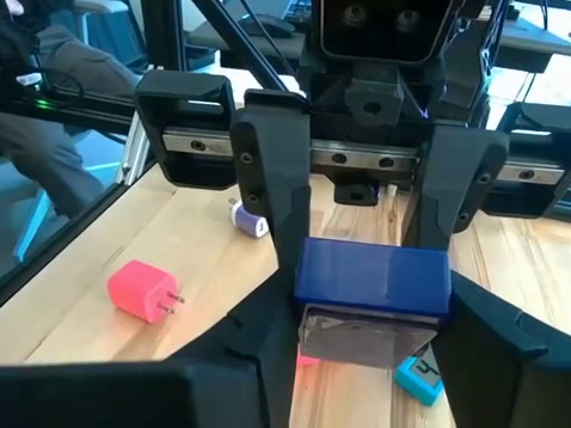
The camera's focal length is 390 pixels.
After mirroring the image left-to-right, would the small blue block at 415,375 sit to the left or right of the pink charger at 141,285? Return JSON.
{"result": "left"}
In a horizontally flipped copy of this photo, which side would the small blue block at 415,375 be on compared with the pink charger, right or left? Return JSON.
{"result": "left"}
